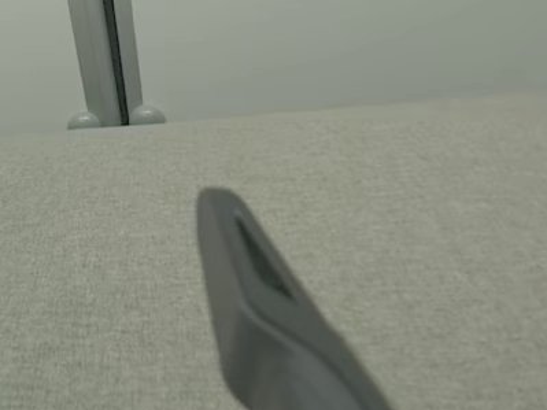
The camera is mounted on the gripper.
Tell me the distance from the viewpoint to the point at 342,66. Reply in plain English.
Depth: 28.5 inches.
Tell me the distance from the viewpoint to the point at 422,163. Reply in plain English.
Depth: 14.8 inches.
Tell me the distance from the viewpoint to the point at 335,37. Reply in plain English.
Depth: 27.8 inches.
